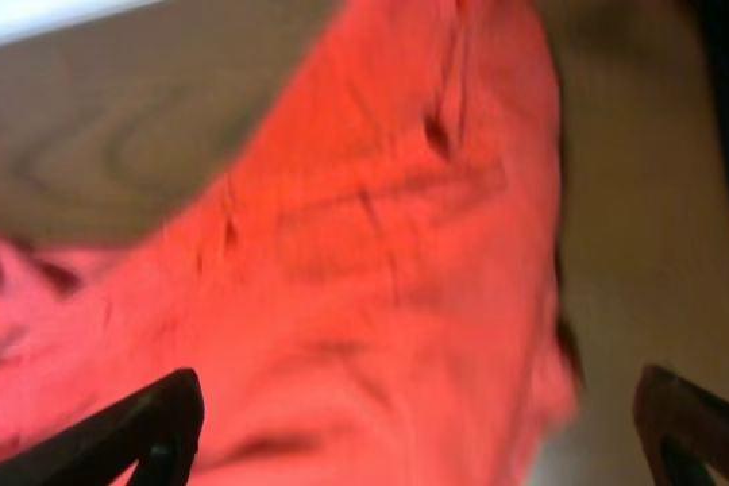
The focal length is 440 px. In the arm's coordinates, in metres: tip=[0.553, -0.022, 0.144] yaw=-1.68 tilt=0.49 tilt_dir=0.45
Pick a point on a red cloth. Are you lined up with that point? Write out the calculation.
Red cloth: pixel (344, 284)
Going straight down, the gripper lands at: (490, 302)
Gap right in the picture ≈ -0.084 m
Gap up in the picture ≈ 0.007 m
Picture right, in the arm's axes = (cos(yaw), sin(yaw)) = (cos(-1.68), sin(-1.68)) = (-0.109, -0.994)
Picture up, in the arm's axes = (-sin(yaw), cos(yaw)) = (0.994, -0.109)
Move = gap right * picture right + gap up * picture up = -0.084 * (-0.109, -0.994) + 0.007 * (0.994, -0.109) = (0.016, 0.083) m
Goal = tip + move = (0.553, -0.022) + (0.016, 0.083) = (0.569, 0.061) m
Distance to move = sqrt(0.016^2 + 0.083^2) = 0.085 m
Lined up (within 0.02 m)? 0.085 >= 0.02, so no
